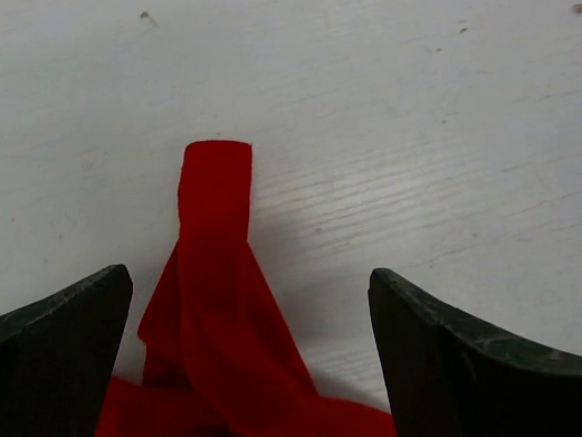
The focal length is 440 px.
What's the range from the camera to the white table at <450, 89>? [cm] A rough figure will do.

Approx. 21 cm.

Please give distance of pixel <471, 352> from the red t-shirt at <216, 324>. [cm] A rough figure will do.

Approx. 11 cm.

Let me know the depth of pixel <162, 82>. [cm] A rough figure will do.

Approx. 21 cm.

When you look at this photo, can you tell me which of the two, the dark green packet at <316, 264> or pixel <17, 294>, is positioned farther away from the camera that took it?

Not found.

